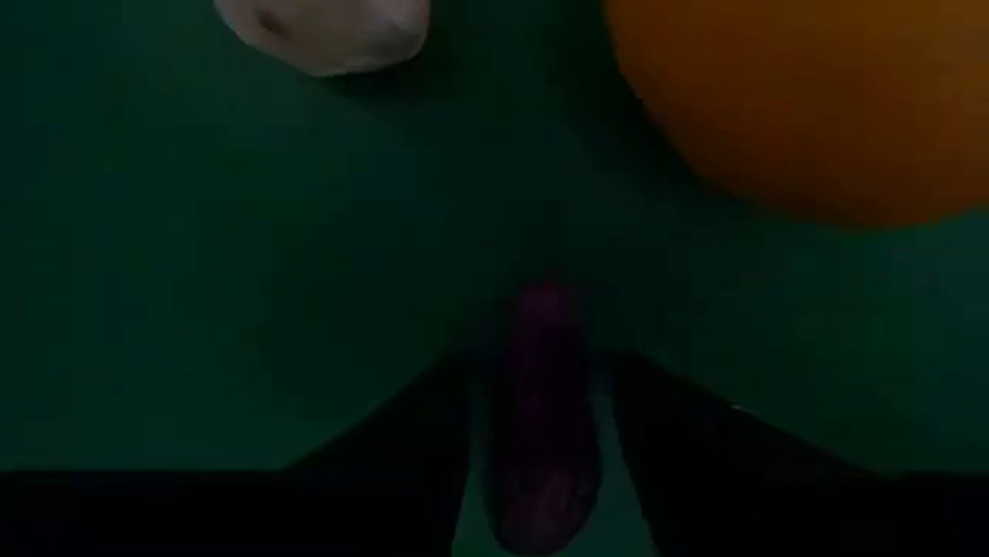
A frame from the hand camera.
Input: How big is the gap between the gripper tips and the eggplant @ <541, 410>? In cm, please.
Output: 1.5
